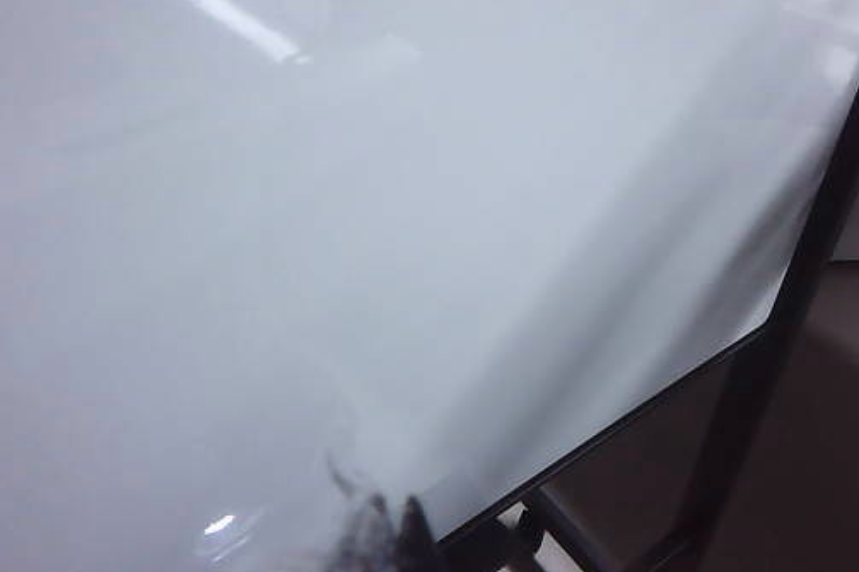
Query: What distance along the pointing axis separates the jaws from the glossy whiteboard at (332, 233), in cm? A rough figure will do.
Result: 22 centimeters
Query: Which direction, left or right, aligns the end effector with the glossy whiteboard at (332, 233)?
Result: Left
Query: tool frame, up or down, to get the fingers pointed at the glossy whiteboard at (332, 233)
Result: Down
